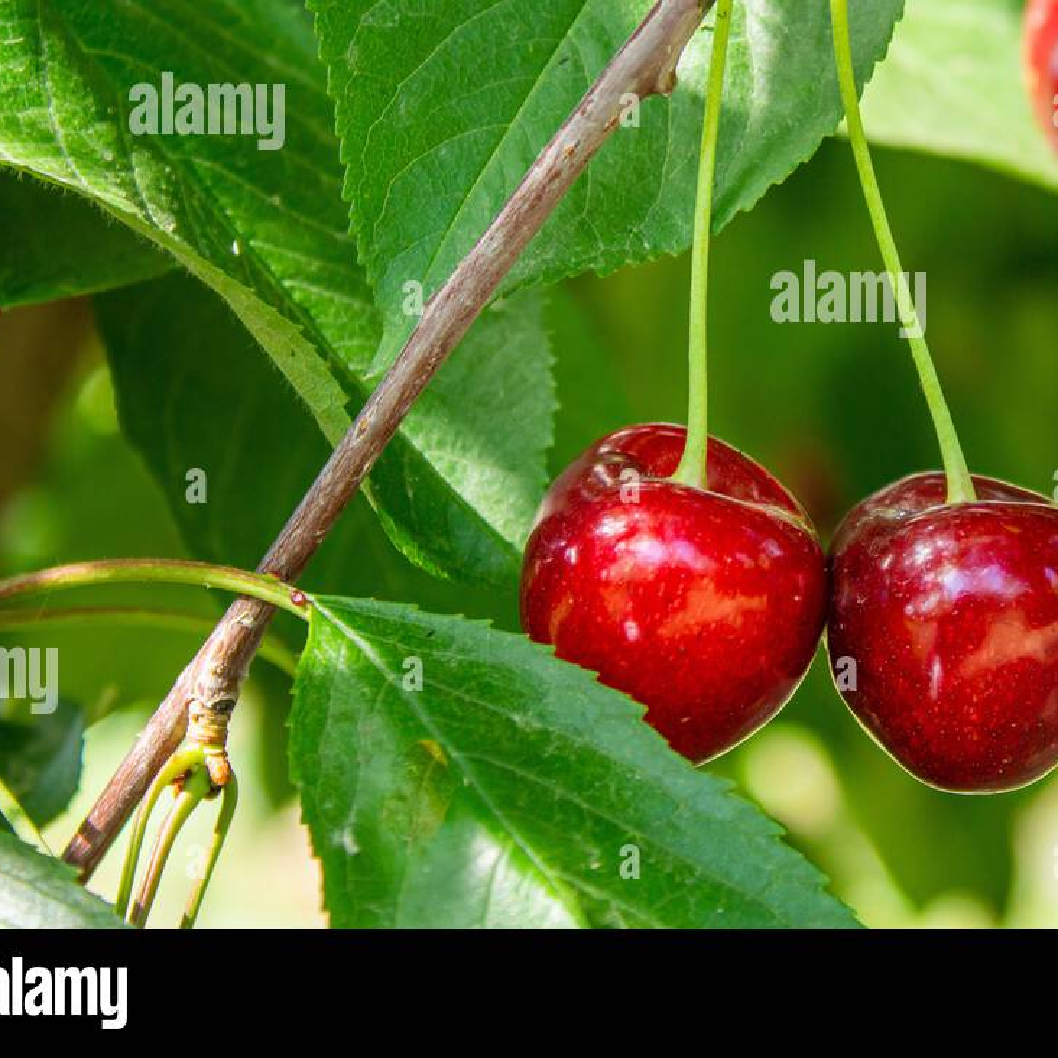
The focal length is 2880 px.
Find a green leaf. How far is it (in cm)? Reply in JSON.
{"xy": [515, 789], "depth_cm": 22.4}
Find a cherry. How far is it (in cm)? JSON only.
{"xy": [677, 587], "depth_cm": 23.4}
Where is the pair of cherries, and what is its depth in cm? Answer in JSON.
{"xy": [883, 594], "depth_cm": 24.1}
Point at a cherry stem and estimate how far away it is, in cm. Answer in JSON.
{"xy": [873, 195], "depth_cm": 24.1}
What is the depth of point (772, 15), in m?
0.252
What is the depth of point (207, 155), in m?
0.263
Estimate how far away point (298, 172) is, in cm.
27.1
